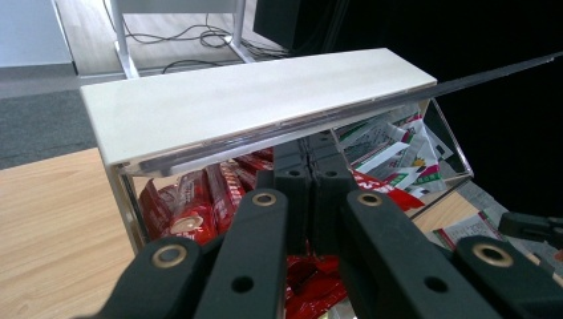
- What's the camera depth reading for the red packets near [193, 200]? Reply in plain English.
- The red packets near [193, 200] has a depth from the camera of 0.166 metres.
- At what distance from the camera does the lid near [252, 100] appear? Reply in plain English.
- The estimated depth of the lid near [252, 100] from the camera is 0.175 metres.
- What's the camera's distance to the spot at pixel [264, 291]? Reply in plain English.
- The distance from the camera to the spot at pixel [264, 291] is 0.048 metres.
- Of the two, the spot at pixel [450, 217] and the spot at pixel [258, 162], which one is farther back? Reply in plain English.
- Of the spot at pixel [450, 217] and the spot at pixel [258, 162], the more remote from the camera is the spot at pixel [450, 217].
